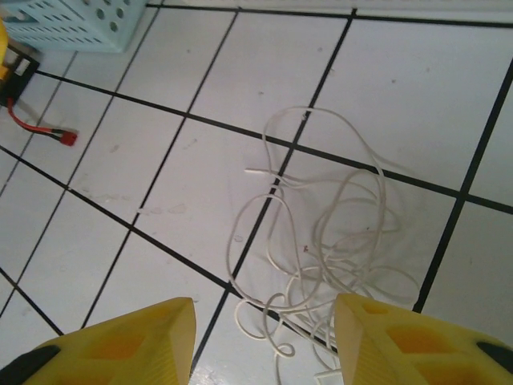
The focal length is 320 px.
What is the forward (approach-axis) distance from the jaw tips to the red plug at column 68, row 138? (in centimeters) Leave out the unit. 23.1
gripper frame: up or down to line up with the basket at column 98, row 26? up
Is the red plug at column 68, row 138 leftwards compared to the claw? yes
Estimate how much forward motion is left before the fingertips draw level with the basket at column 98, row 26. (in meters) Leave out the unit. 0.253
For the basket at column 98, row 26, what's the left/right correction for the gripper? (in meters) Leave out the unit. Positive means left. +0.145
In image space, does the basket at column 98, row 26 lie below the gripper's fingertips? no
